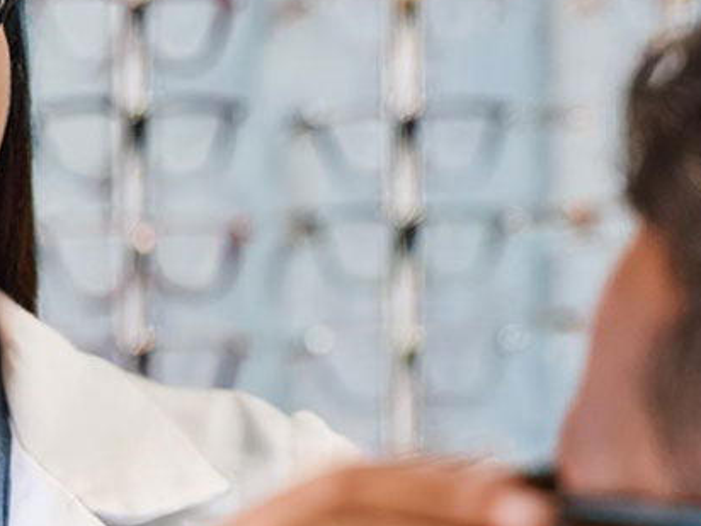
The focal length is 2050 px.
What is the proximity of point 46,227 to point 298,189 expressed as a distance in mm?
417

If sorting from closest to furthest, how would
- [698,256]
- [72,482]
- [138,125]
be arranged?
[698,256] < [72,482] < [138,125]

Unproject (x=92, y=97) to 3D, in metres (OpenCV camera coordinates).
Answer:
(-0.34, -0.22, 2.68)

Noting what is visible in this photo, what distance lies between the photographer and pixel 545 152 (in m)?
3.04

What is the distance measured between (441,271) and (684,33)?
2204mm

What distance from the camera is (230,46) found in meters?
2.88

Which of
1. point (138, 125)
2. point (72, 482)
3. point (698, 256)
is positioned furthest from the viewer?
point (138, 125)

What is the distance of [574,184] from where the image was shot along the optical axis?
3.02 meters

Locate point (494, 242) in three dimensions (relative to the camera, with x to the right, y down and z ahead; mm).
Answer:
(204, -29, 2923)

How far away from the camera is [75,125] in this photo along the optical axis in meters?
2.79

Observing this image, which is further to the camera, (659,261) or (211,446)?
(211,446)

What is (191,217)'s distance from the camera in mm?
2776

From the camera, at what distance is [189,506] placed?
4.87ft

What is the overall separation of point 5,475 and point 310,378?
4.68ft

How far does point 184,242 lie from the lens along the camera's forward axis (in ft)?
9.12

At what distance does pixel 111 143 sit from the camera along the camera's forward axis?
2766 mm

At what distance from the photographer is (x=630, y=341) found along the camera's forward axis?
2.42ft

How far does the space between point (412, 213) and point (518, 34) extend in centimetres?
46

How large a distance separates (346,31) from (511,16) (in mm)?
268

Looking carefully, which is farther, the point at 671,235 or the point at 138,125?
the point at 138,125

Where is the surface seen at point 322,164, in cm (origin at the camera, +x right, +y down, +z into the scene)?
(-4, -14, 287)

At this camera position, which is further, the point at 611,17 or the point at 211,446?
the point at 611,17

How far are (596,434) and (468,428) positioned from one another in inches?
87.6
